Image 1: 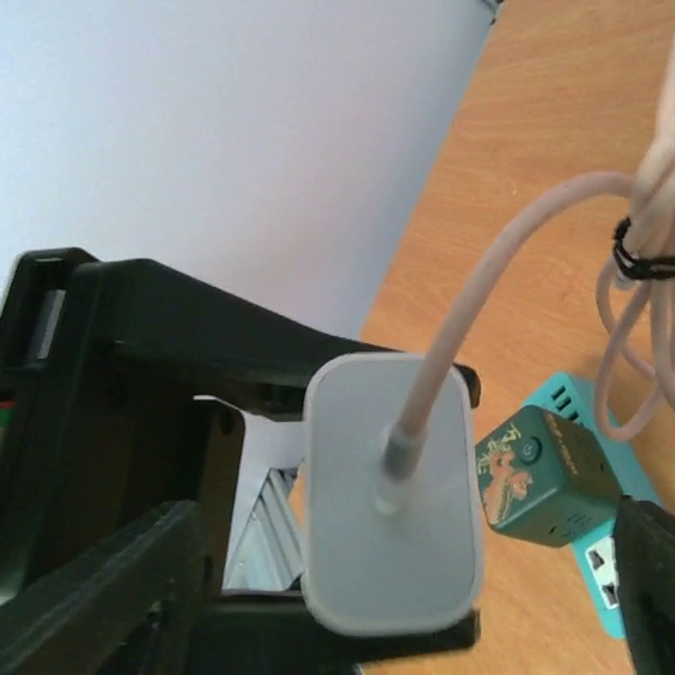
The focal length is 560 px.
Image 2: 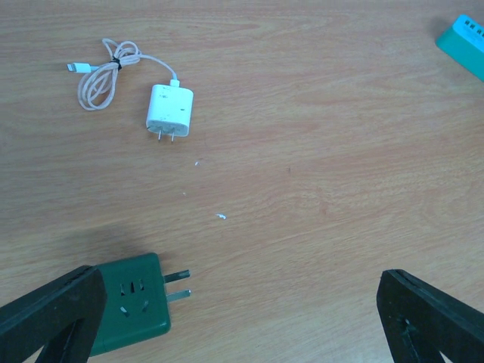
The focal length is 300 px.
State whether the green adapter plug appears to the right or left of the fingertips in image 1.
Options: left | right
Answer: right
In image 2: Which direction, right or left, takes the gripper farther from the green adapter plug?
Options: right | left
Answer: right
